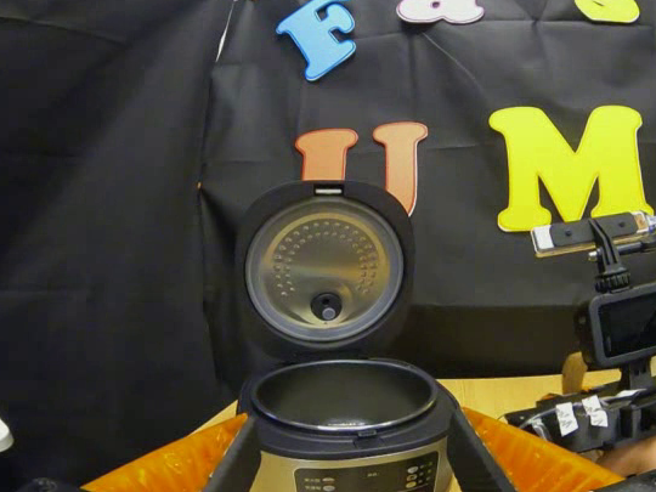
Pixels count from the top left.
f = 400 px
The estimated depth of the rice cooker @ (349, 448) from the camera is 9.8 in.
The spot at pixel (478, 301) appears at a camera distance of 27.6 in.
The camera's distance to the spot at pixel (508, 260) comes out to 26.9 in.
The spot at pixel (533, 397) lies at a distance from the spot at pixel (414, 433) of about 17.0 in.
The spot at pixel (147, 486) has a depth from the camera of 3.2 in.
Of the spot at pixel (529, 380) and the spot at pixel (414, 433), the more distant from the viewpoint is the spot at pixel (529, 380).
The range from the camera to the spot at pixel (533, 397) is 21.9 in.
The spot at pixel (598, 162) is at a depth of 23.1 in.
